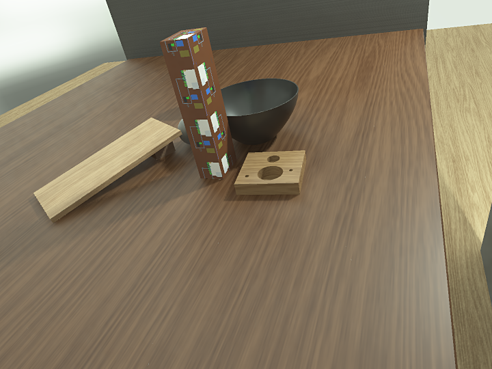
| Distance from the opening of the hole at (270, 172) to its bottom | 17 millimeters |
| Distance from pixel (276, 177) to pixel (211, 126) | 124 millimeters |
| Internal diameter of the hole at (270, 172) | 39 millimeters |
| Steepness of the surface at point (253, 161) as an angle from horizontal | 0° |
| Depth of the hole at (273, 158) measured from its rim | 9 millimeters |
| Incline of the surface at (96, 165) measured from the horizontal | 9° |
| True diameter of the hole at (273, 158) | 21 millimeters |
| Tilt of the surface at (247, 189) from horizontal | 90° |
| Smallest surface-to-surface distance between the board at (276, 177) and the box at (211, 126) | 27 millimeters |
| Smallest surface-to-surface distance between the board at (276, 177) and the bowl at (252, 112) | 35 millimeters |
